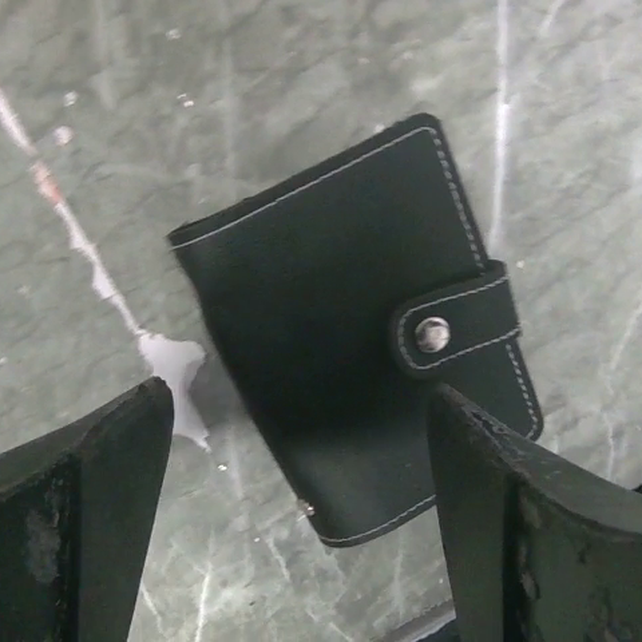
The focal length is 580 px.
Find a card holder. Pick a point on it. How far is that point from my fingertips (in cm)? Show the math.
Where the fingertips would meet: at (299, 392), depth ≈ 14.9 cm
Card holder: at (351, 284), depth ≈ 15.1 cm
Forward = object depth − fingertip depth = 15.1 − 14.9 = 0.2 cm
Right of the fingertips ≈ 1.3 cm
Down from the fingertips ≈ -2.8 cm
Distance = √(forward² + right² + down²) = √(0.2² + 1.3² + (-2.8)²) = 3.1 cm
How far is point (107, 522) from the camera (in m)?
0.103
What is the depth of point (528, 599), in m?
0.076
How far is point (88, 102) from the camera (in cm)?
13.8
